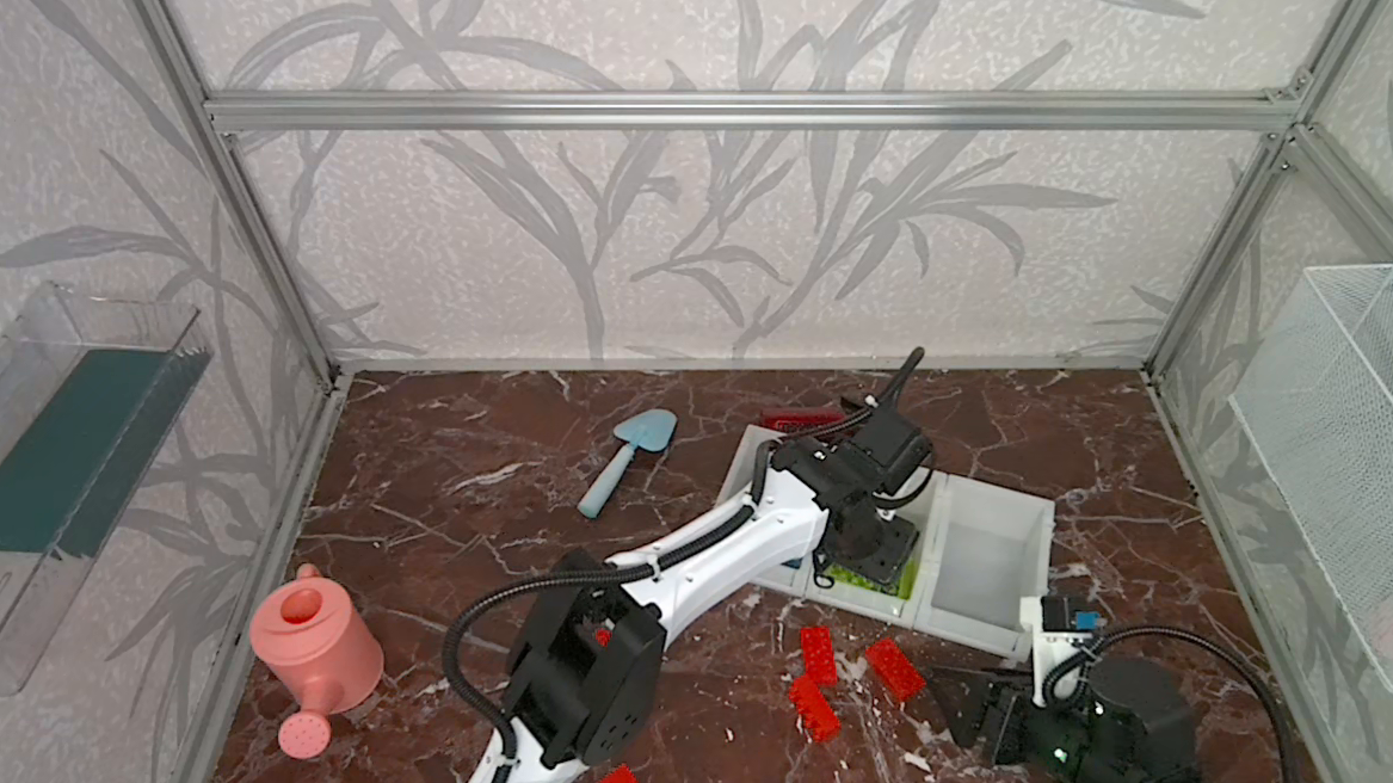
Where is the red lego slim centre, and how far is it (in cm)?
(812, 704), 89.4 cm
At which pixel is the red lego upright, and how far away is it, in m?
(820, 665), 0.929 m
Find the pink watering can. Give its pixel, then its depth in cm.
(310, 627), 85.0 cm
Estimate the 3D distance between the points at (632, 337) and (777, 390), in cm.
22.0
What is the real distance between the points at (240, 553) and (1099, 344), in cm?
118.0
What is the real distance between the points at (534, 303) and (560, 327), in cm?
5.3
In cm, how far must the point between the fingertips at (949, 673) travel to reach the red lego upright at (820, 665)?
15.5
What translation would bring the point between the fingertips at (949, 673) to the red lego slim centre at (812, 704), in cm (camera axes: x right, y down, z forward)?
-11.9, 5.2, 7.6
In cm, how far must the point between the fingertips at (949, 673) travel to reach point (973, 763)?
13.0
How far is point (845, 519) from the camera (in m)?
0.696
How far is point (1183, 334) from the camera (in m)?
1.195
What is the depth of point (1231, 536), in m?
1.107
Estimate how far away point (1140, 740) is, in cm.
61.3
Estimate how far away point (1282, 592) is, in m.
1.025
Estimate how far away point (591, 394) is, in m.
1.205
